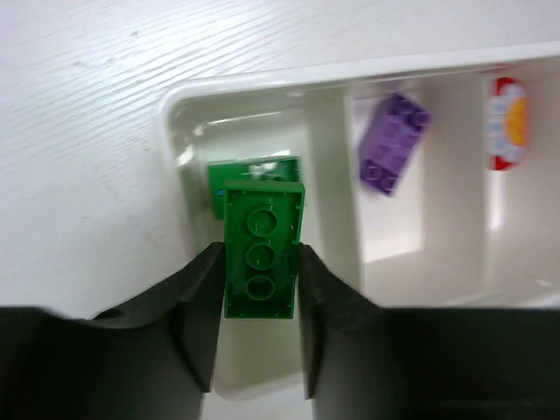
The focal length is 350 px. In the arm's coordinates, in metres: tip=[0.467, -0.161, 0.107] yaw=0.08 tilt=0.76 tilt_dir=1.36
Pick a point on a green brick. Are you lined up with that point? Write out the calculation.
Green brick: pixel (261, 219)
Spot straight below the gripper: (261, 252)
Gap right in the image ≈ -0.001 m
Gap up in the image ≈ 0.016 m
Image right, in the arm's axes = (cos(yaw), sin(yaw)) = (cos(0.08), sin(0.08)) = (0.997, 0.080)
Image up, in the arm's axes = (-sin(yaw), cos(yaw)) = (-0.080, 0.997)
Move = gap right × image right + gap up × image up = -0.001 × (0.997, 0.080) + 0.016 × (-0.080, 0.997) = (-0.002, 0.016) m
Goal = tip + move = (0.467, -0.161) + (-0.002, 0.016) = (0.465, -0.145) m
Length of the move = √((-0.002)² + 0.016²) = 0.016 m
Lined up (within 0.02 m)? 0.016 < 0.02, so yes
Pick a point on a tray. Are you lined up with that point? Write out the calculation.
Tray: pixel (262, 83)
Spot straight below the gripper: (261, 252)
Gap right in the image ≈ 0.001 m
Gap up in the image ≈ 0.069 m
Image right, in the arm's axes = (cos(yaw), sin(yaw)) = (cos(0.08), sin(0.08)) = (0.997, 0.080)
Image up, in the arm's axes = (-sin(yaw), cos(yaw)) = (-0.080, 0.997)
Move = gap right × image right + gap up × image up = 0.001 × (0.997, 0.080) + 0.069 × (-0.080, 0.997) = (-0.005, 0.069) m
Goal = tip + move = (0.467, -0.161) + (-0.005, 0.069) = (0.462, -0.092) m
Length of the move = √((-0.005)² + 0.069²) = 0.069 m
Lined up (within 0.02 m)? 0.069 ≥ 0.02, so no
